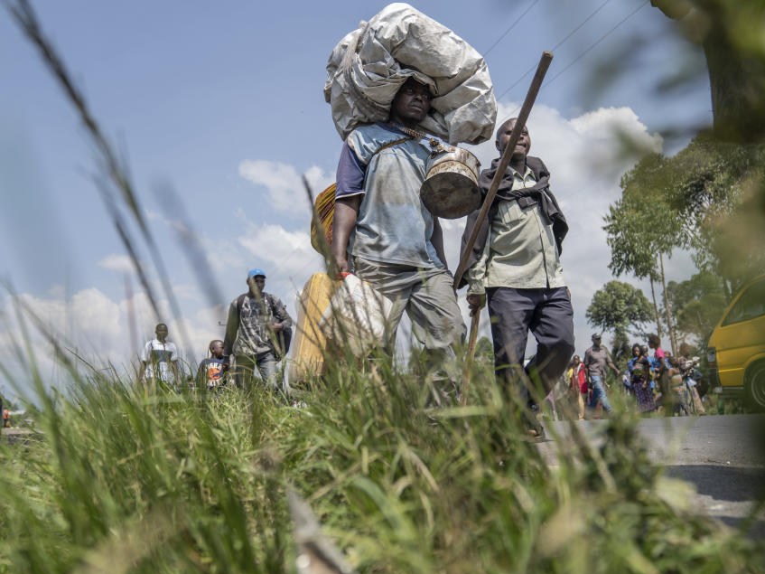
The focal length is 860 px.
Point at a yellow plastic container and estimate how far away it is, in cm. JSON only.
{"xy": [310, 329], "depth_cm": 357.2}
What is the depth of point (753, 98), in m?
1.91
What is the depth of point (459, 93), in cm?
469.7
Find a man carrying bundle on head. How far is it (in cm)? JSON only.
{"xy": [393, 163], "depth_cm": 437.5}
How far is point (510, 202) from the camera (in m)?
5.35
